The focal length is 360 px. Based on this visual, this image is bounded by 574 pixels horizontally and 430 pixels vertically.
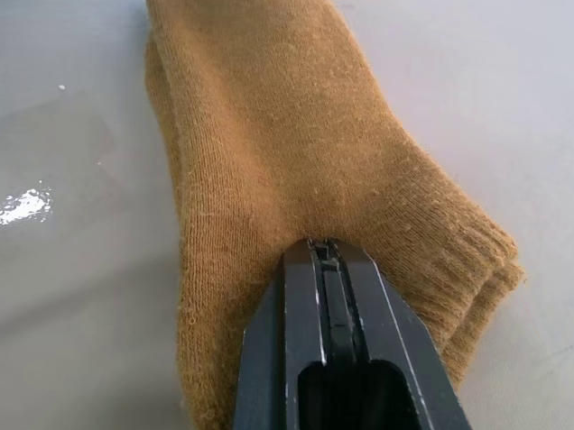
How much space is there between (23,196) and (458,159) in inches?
5.56

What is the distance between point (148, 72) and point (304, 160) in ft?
0.23

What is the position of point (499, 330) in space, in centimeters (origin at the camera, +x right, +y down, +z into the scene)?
(5.6, 3.1, 9.4)

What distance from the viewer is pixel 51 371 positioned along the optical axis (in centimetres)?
8.3

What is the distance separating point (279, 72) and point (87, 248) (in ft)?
0.27

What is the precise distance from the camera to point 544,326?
96 millimetres

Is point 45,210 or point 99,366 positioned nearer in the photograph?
point 99,366

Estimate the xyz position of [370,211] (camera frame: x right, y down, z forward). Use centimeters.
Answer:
(2.2, -0.1, 9.6)

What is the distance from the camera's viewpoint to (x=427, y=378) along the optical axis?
0.06 m

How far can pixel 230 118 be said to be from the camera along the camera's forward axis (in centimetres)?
11.1

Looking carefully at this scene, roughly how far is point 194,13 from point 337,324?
0.405ft

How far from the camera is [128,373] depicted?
3.17 inches

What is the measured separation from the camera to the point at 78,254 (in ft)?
0.32

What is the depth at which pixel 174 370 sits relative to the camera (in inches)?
3.06

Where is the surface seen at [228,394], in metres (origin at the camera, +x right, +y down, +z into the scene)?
(-0.012, 0.036, 0.071)

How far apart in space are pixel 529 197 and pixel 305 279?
0.09m

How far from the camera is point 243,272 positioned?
8.7 centimetres

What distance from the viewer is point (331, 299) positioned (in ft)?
0.22

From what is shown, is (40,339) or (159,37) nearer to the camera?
(40,339)
